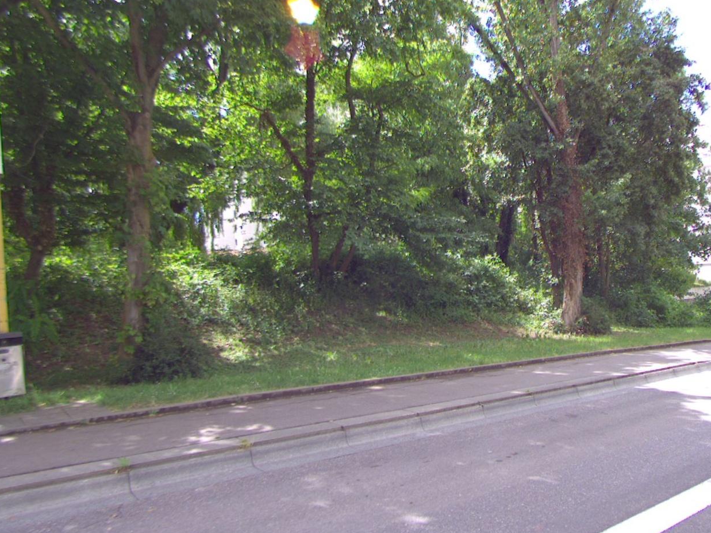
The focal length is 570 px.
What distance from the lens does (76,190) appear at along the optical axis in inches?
469

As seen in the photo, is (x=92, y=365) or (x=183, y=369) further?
(x=92, y=365)

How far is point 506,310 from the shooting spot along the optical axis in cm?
1722

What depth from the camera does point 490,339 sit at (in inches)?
560

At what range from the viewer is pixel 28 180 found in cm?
1043

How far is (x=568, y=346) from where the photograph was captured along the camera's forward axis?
467 inches

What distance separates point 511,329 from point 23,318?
11.5m

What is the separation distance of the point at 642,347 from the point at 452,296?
19.4ft

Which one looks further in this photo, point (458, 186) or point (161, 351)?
point (458, 186)

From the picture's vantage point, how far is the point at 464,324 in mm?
15759

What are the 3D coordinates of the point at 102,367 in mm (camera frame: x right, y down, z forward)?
(-4335, 1689, 10395)

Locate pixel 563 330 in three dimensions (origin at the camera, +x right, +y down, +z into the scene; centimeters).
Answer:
(604, 179, 1593)

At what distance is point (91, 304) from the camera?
12.6m

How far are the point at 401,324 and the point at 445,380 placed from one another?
655 centimetres

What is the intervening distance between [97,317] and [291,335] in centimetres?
387

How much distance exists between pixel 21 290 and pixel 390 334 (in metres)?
7.47

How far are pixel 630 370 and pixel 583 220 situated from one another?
763 centimetres

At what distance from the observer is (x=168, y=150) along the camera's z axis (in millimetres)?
12030

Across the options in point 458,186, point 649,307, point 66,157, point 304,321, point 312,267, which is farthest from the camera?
point 458,186

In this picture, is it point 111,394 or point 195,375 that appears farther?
point 195,375

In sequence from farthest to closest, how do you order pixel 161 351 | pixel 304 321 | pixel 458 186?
pixel 458 186
pixel 304 321
pixel 161 351

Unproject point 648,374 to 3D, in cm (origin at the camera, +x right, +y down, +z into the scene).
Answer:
(490, 173, 900)

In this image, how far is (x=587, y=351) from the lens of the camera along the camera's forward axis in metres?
11.3
